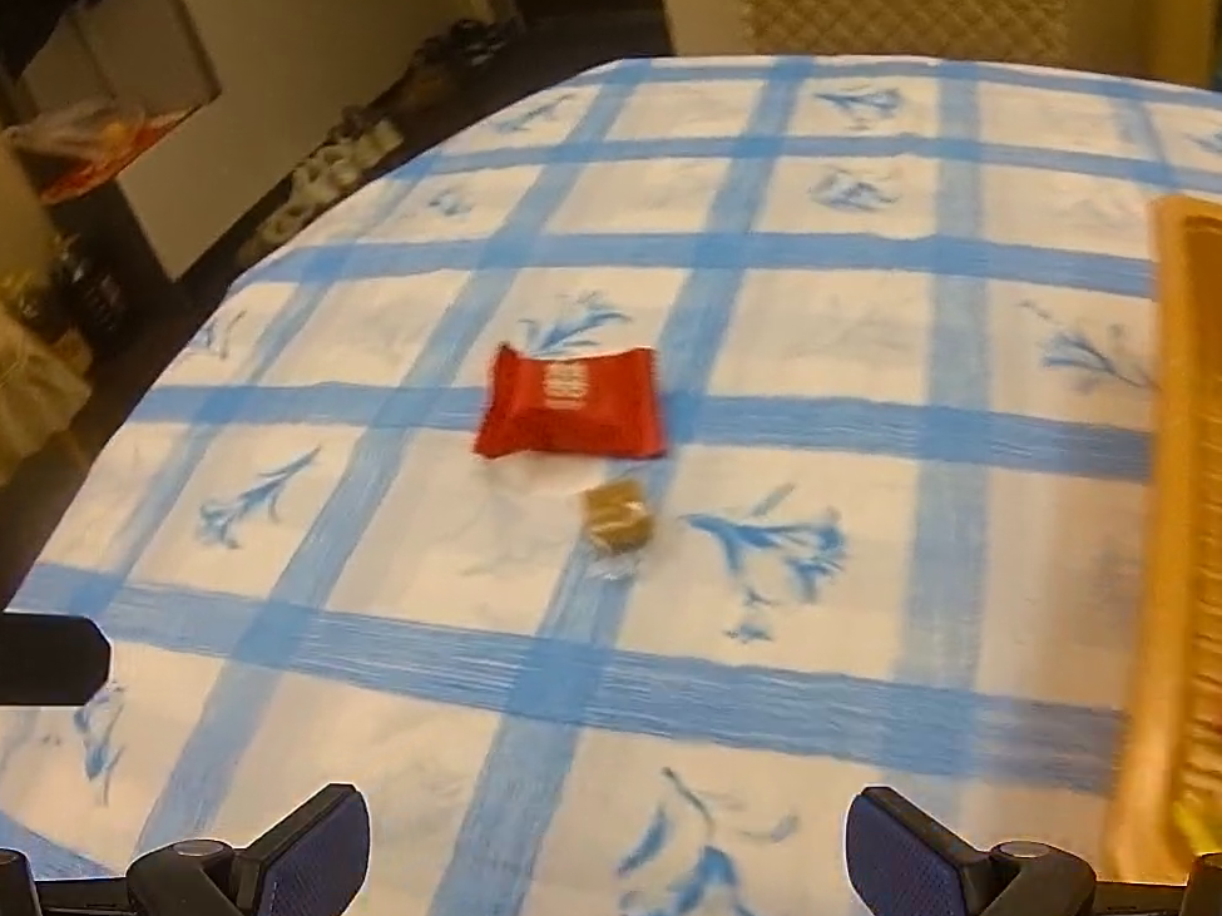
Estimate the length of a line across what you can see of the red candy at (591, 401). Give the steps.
Real size ≈ 6.3 cm
Edge pixels: (489, 400), (657, 402)
Apparent size = √((657 − 489)² + (402 − 400)²) = 168 px
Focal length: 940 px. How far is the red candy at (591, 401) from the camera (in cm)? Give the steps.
Distance from the camera = focal length × real size / apparent size = 940 × 6.3 / 168 = 35.2 cm
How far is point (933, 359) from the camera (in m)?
0.349
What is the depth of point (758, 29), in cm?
106.7
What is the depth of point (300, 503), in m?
0.375
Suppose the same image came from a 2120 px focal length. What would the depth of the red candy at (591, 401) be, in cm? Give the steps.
Distance from the camera = focal length × real size / apparent size = 2120 × 6.3 / 168 = 79.5 cm
